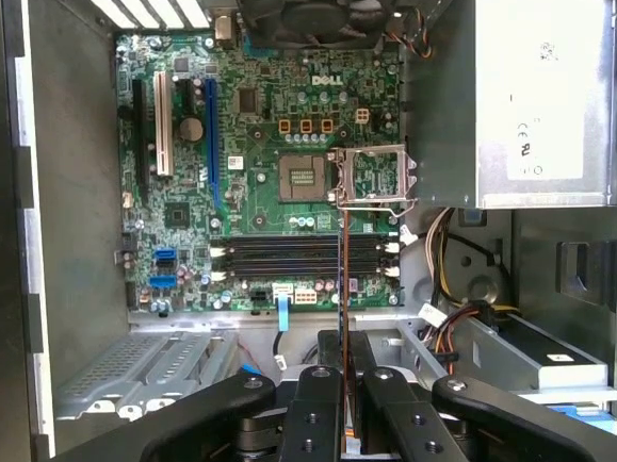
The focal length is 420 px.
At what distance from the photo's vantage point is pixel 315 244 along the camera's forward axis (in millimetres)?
370

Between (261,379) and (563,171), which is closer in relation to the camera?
(261,379)

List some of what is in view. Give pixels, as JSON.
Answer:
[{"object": "ram", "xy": [342, 268]}]

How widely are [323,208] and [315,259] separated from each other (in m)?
0.045

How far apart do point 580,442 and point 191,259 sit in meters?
0.333

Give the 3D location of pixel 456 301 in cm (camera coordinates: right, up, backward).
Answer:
(13.0, -6.2, -36.6)

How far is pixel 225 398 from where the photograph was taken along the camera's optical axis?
0.101 m

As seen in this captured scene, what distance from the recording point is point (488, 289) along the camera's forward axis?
39.0 cm

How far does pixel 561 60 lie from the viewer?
227mm

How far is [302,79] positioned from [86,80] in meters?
0.170

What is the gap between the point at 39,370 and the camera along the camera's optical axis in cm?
22.6

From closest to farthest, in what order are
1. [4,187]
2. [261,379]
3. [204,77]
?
[261,379] < [4,187] < [204,77]

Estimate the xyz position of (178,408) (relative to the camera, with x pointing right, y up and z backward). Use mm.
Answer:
(-30, -41, -97)

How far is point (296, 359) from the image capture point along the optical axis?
1.294ft

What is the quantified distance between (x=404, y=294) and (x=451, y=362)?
0.071 m

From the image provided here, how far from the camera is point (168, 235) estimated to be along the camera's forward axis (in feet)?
1.220

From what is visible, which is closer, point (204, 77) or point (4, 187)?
point (4, 187)

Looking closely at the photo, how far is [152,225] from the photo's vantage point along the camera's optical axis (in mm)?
371
